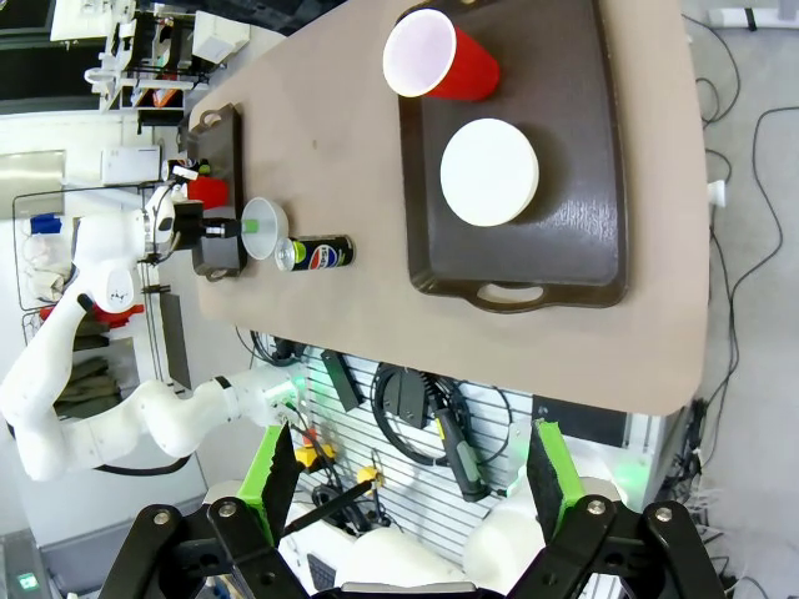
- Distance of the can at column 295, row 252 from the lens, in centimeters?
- About 62 centimeters.
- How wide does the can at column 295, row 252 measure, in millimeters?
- About 45 millimeters.
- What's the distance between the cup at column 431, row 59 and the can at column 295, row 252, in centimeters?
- About 32 centimeters.
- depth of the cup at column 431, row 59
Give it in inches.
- About 17 inches.
